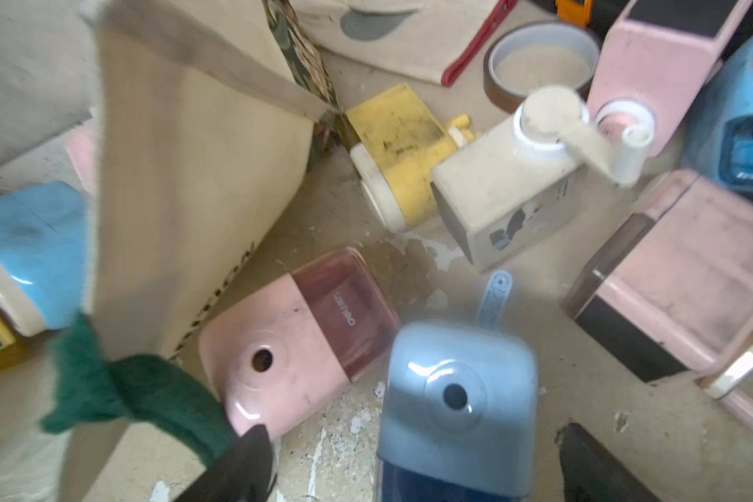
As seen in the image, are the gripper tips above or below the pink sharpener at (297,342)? Below
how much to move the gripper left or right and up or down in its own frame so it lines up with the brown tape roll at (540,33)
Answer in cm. Right by 10.5cm, up by 11.6cm
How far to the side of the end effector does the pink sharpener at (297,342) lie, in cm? Left by 4.9cm
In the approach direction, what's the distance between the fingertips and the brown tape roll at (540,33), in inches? 10.7in
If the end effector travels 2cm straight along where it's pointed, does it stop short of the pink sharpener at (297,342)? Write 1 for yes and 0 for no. 1
